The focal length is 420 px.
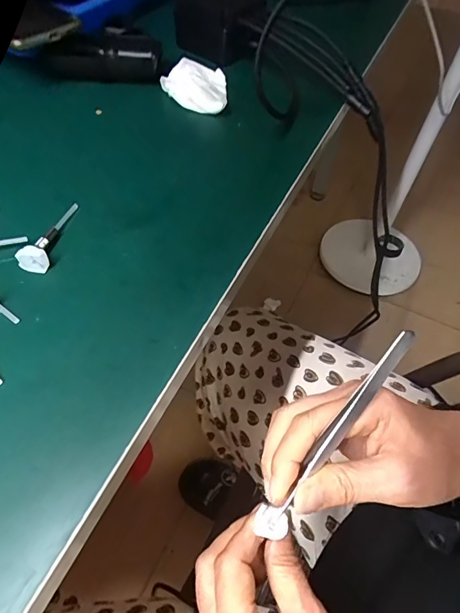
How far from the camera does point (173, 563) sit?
2.556 feet

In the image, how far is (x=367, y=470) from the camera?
0.740ft

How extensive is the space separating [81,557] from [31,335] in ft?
2.297

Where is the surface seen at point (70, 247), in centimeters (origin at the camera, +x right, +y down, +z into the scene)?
(-11.1, -4.1, 29.2)

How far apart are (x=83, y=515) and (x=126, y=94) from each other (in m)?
0.363

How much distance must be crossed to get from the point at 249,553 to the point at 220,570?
18 mm

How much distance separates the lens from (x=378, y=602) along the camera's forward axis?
27.9cm

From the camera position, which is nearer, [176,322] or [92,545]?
[176,322]

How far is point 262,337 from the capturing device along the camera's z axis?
1.771 feet

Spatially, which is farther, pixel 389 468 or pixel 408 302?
pixel 408 302

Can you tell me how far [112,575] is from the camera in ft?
2.545

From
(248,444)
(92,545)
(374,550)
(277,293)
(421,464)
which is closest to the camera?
(421,464)

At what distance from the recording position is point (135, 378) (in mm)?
235

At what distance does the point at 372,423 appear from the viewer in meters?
0.232

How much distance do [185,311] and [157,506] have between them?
2.329 ft

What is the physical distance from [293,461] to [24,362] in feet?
0.520

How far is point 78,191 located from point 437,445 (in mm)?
297

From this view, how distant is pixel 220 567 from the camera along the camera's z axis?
0.756 feet

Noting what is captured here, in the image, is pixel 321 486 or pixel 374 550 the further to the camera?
pixel 374 550

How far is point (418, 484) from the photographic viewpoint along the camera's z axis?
22.0 centimetres

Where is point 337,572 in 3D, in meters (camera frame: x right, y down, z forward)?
(0.075, 0.185, 0.293)

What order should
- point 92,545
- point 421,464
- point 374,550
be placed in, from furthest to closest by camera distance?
point 92,545 > point 374,550 > point 421,464

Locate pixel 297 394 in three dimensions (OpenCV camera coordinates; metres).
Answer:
(0.077, 0.102, 0.484)
